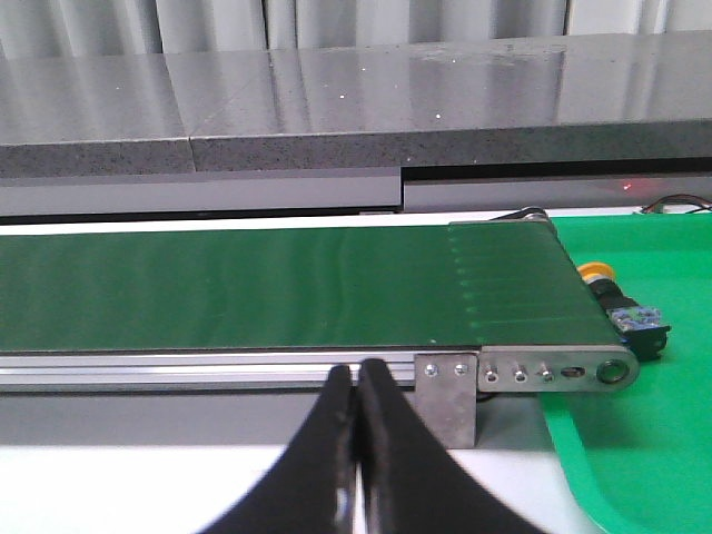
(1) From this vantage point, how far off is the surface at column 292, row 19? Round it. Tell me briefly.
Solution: Estimated at 111 cm.
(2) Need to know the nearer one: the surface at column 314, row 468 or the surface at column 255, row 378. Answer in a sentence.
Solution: That's the surface at column 314, row 468.
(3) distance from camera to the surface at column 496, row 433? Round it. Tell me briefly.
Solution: About 33 cm.
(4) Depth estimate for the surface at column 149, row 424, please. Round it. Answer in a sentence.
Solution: Its depth is about 35 cm.
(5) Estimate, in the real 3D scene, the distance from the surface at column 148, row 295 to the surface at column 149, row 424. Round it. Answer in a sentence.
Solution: My estimate is 8 cm.
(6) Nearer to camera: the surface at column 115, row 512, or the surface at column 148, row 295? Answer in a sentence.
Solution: It's the surface at column 115, row 512.
